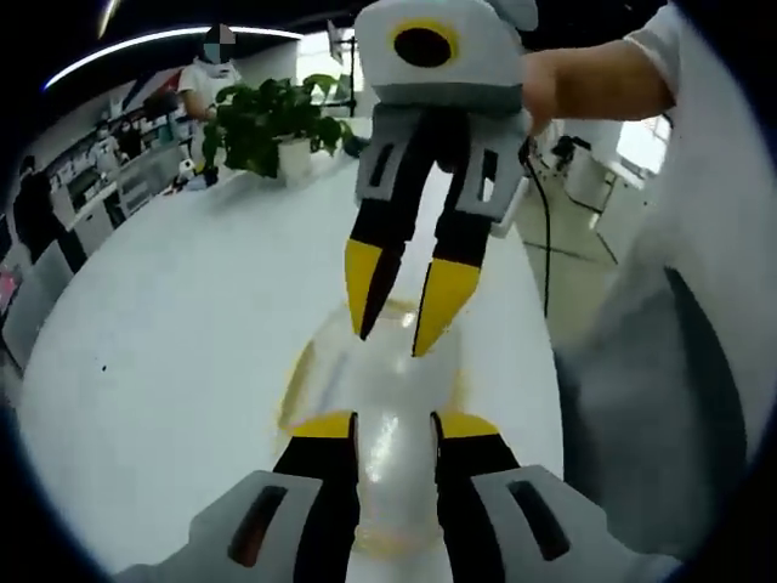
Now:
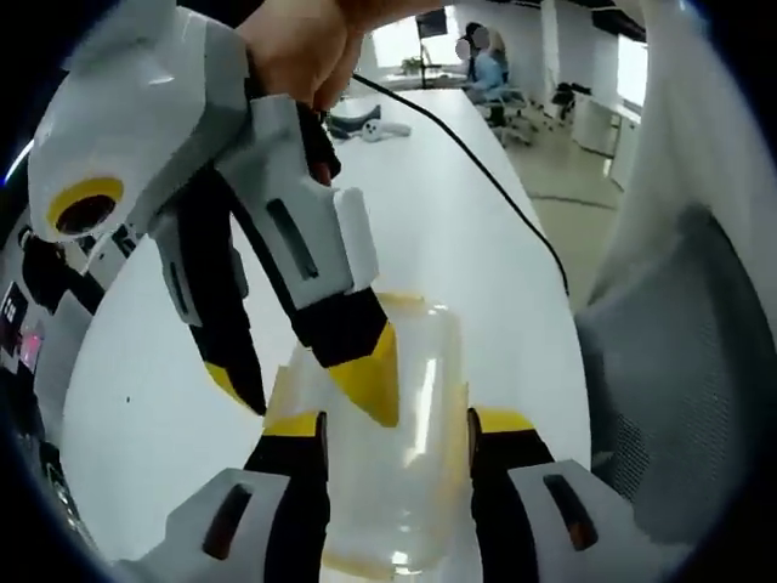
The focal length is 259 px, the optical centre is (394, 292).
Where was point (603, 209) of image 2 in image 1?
[583, 261]
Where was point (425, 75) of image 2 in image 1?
hidden
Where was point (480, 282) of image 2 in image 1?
[474, 309]
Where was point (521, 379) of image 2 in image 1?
[505, 394]
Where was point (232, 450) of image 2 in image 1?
[221, 435]
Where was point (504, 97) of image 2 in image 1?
hidden
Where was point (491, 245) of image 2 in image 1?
[486, 279]
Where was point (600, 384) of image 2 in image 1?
[571, 407]
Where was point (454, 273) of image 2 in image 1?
hidden
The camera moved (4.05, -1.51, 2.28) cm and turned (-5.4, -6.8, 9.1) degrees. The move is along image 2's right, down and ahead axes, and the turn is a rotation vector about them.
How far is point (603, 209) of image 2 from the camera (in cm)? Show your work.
In image 1: (583, 261)
Lens distortion: too large to triangulate
Estimated depth ≈ 152.7 cm
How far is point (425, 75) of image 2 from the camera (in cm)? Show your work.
In image 1: hidden, so can't triangulate
Estimated depth ≈ 208.7 cm
